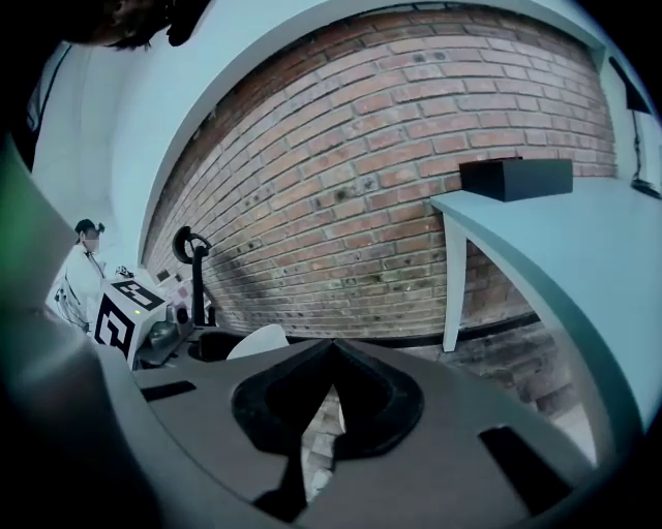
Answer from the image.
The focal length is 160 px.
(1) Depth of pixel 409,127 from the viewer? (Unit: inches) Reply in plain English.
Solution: Maybe 13.4 inches.
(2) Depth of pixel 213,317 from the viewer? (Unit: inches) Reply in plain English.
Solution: Maybe 25.6 inches.
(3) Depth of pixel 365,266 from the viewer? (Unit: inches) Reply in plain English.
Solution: Maybe 23.7 inches.
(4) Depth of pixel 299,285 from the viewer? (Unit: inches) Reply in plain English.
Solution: Maybe 29.8 inches.
